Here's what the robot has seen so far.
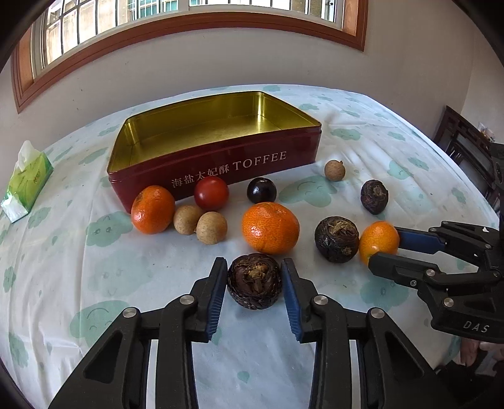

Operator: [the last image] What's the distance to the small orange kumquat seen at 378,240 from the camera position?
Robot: around 12.3cm
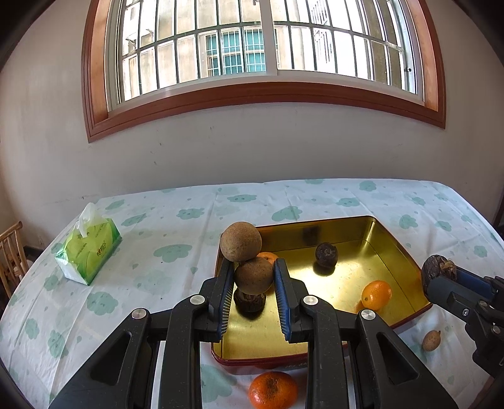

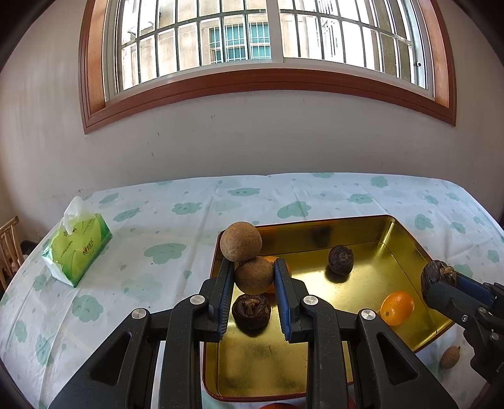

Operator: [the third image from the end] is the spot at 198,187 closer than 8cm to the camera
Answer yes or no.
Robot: no
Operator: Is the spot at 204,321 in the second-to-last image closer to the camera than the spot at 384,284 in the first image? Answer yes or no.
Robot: yes
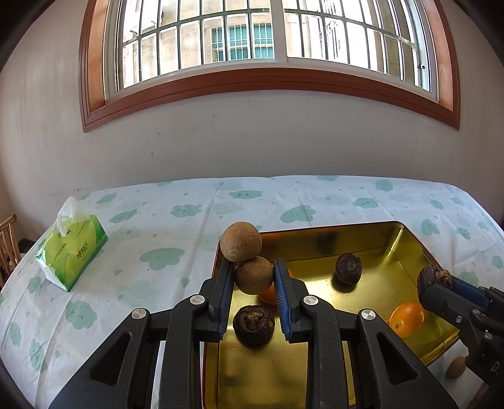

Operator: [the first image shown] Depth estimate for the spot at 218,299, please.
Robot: around 9.1cm
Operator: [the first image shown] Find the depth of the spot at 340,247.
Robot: around 13.2cm
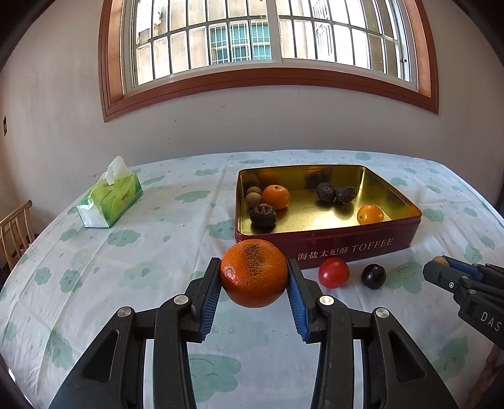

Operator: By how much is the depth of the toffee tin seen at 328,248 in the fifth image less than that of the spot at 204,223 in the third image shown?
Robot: 14.1cm
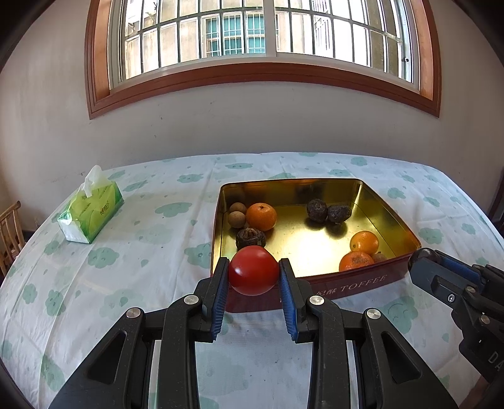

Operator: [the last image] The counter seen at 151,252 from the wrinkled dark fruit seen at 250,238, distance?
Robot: around 14.4cm
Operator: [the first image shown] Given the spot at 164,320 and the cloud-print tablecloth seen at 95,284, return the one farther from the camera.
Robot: the cloud-print tablecloth seen at 95,284
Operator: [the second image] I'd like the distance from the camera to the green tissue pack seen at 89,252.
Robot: around 24.2cm
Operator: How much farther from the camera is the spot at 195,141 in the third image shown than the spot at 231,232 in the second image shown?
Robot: 45.4cm
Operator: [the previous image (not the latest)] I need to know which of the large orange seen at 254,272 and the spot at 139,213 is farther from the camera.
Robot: the spot at 139,213
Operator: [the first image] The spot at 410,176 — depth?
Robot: around 23.8cm
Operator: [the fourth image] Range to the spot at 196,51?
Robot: around 56.1cm
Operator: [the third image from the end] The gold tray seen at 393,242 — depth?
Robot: around 21.8cm
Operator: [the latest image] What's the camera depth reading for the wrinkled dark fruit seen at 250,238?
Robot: around 23.3cm
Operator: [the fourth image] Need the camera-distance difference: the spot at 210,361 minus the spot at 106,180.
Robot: around -52.2cm
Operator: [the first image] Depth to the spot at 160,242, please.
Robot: around 15.2cm
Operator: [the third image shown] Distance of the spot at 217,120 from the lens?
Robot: around 52.8cm
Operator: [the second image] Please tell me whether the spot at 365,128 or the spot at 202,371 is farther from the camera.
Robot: the spot at 365,128
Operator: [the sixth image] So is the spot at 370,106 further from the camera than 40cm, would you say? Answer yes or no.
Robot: yes
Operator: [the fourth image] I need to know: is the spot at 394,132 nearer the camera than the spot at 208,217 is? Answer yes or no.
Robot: no
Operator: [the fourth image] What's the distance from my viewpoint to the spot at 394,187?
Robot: around 40.3cm
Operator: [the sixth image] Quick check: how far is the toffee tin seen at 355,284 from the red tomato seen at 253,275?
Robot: around 12.7cm
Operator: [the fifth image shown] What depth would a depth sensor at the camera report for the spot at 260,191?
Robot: around 31.9cm
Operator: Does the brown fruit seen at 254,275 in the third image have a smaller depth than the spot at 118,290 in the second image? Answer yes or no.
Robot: yes
